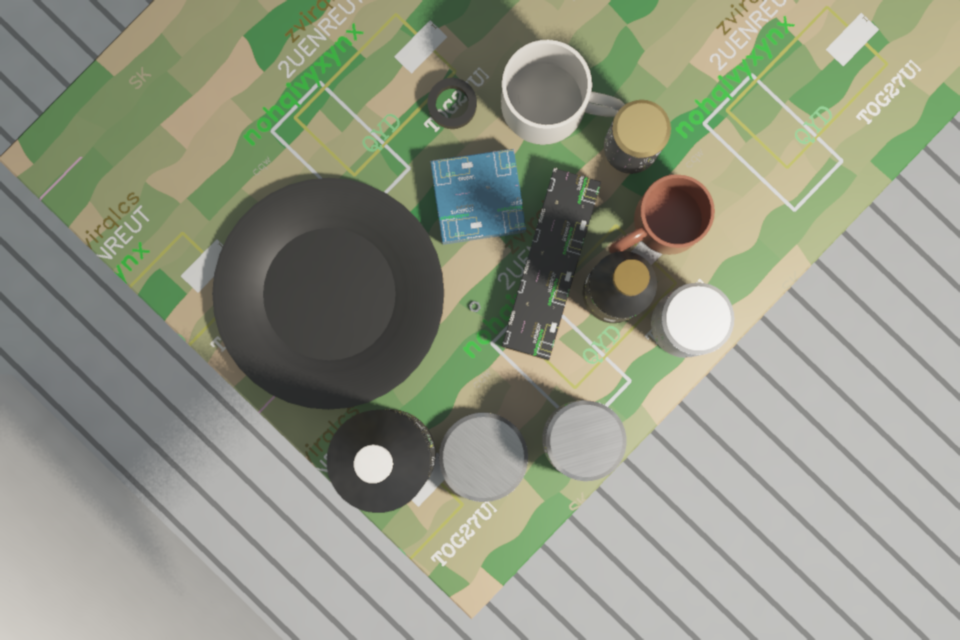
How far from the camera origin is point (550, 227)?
6.085ft

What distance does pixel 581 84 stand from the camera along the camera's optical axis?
1866 mm

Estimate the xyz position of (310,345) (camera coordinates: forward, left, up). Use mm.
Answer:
(1884, 165, -25)

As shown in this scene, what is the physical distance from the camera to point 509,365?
1887 mm

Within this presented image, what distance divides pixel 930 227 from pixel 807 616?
23.21 inches

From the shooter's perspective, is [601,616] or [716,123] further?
[601,616]

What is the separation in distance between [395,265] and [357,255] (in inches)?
1.51

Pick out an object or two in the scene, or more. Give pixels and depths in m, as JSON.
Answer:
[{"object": "can", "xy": [584, 440], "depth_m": 1.774}]

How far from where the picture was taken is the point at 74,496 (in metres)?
2.449

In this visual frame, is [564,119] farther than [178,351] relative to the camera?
No

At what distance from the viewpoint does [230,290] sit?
6.163ft

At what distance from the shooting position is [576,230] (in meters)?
1.855

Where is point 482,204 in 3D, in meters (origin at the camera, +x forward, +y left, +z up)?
(1.862, -0.002, 0.111)

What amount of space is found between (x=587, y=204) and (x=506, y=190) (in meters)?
0.079

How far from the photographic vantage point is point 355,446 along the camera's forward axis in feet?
5.280

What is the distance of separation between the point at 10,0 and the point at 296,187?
112.5 cm

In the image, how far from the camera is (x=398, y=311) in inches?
74.16
